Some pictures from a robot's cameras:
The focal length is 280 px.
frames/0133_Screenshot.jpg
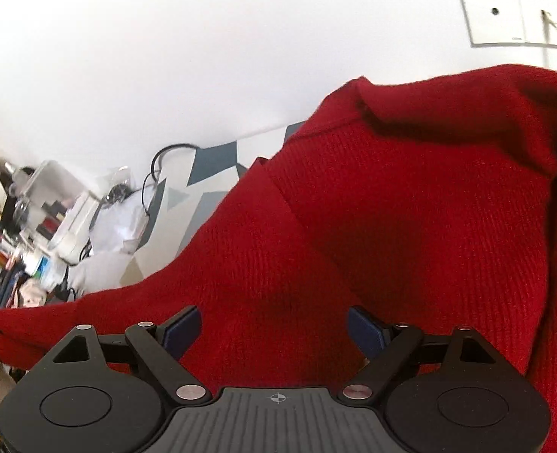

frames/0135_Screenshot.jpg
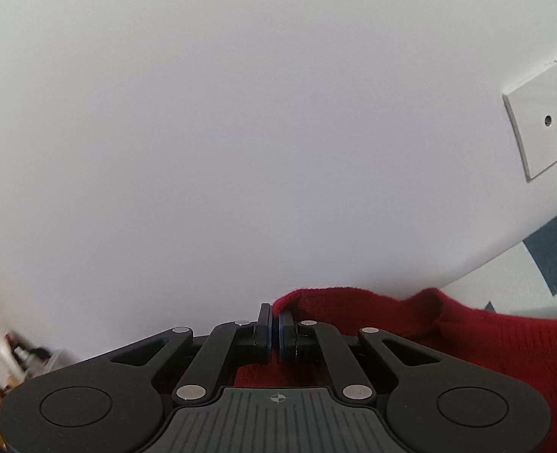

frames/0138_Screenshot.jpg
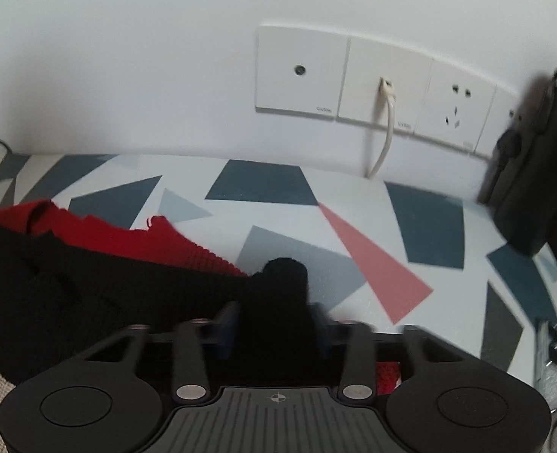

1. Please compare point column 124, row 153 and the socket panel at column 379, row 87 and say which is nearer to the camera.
socket panel at column 379, row 87
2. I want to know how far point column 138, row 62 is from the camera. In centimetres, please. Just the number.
25.3
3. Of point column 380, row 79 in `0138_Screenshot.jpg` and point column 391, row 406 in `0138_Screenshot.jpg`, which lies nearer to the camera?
point column 391, row 406 in `0138_Screenshot.jpg`
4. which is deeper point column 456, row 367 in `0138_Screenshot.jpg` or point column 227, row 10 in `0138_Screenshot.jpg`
point column 227, row 10 in `0138_Screenshot.jpg`
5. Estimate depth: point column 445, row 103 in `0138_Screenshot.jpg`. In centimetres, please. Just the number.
24.2
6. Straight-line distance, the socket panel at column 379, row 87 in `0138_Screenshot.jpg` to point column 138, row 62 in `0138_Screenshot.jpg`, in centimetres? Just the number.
26.1
